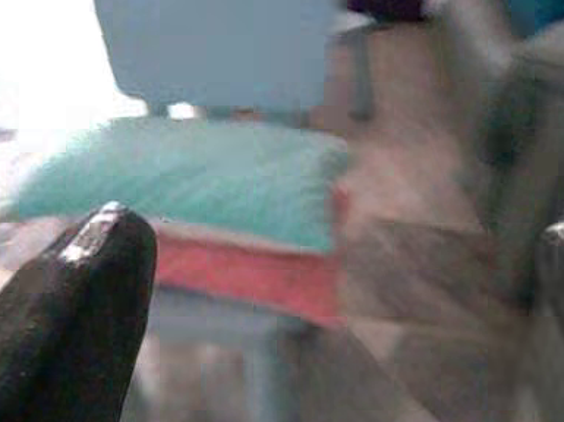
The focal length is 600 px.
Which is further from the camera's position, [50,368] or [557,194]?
[557,194]

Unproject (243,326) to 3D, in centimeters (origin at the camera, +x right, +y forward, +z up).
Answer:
(-5.2, 80.8, -15.4)

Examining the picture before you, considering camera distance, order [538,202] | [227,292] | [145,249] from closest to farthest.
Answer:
[145,249], [227,292], [538,202]

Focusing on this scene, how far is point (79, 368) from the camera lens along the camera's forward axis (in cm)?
7.3

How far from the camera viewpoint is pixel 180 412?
3.405ft

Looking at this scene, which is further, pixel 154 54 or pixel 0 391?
pixel 154 54

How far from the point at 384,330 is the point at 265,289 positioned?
0.456 m

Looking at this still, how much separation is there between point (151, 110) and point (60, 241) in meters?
0.888

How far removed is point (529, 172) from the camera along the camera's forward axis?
100.0 cm

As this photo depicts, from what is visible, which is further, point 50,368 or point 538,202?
point 538,202

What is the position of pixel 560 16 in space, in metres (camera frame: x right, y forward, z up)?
(0.459, 0.964, 0.321)

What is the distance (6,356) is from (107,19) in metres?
0.895

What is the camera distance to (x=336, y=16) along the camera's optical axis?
32.33 inches

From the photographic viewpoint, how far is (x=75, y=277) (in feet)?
0.250

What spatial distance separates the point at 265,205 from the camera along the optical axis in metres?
0.745

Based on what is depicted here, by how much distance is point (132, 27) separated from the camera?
876 millimetres

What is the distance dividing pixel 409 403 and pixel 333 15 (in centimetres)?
65.9

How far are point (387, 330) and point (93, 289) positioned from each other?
44.64 inches

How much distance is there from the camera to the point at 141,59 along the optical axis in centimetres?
89.9

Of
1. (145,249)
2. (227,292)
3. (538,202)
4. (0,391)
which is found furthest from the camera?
(538,202)

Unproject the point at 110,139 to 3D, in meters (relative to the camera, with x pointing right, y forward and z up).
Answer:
(-0.242, 0.841, 0.100)

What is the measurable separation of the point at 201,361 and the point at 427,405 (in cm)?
41.3

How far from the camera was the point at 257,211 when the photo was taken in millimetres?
744
